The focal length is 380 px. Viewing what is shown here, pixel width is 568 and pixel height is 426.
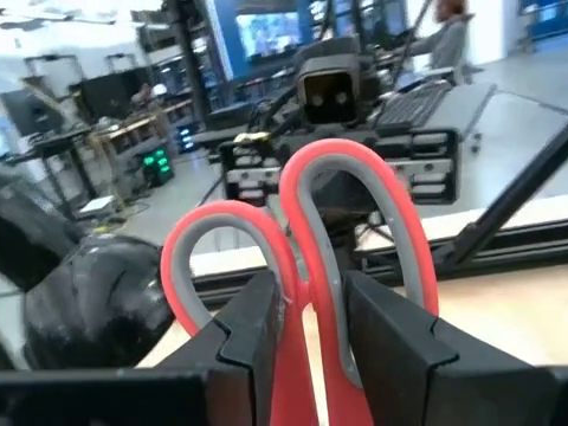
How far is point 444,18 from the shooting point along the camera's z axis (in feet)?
9.544

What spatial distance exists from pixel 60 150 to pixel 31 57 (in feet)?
4.648

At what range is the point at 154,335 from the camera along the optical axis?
9.92 inches

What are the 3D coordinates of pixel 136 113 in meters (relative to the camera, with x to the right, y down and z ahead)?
(-1.691, -1.146, 4.352)

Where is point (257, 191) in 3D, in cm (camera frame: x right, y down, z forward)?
(-2.2, -1.8, 31.8)

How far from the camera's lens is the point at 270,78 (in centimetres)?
109.2

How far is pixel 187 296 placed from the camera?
0.359 feet

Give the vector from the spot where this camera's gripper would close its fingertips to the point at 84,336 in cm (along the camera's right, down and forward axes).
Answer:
(-14.1, 6.3, 14.2)

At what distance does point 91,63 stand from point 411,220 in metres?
5.163

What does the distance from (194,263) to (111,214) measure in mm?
3581

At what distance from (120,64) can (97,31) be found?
1.335ft

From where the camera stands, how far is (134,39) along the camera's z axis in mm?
4488

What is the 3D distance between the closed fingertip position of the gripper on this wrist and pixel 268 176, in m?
0.209

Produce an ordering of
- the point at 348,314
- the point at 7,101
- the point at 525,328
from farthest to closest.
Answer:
the point at 7,101, the point at 525,328, the point at 348,314

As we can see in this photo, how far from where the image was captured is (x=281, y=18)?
1142mm

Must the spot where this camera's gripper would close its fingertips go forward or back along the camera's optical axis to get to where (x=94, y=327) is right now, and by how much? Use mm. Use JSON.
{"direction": "forward", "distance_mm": 143}

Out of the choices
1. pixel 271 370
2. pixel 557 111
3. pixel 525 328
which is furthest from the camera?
pixel 557 111

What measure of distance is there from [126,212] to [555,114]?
13.173 ft

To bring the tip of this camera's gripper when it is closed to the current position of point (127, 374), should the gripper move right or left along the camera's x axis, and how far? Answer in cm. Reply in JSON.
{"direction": "left", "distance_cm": 2.2}

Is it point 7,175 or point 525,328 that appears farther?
point 525,328

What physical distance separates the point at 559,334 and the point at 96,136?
14.047 feet

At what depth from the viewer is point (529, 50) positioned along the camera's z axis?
4662mm

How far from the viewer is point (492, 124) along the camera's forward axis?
133.05 inches

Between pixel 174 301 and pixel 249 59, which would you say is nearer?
pixel 174 301

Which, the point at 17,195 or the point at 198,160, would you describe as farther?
the point at 198,160

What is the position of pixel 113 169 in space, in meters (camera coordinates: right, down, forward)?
(-1.835, -0.463, 4.057)

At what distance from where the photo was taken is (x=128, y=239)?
10.81 inches
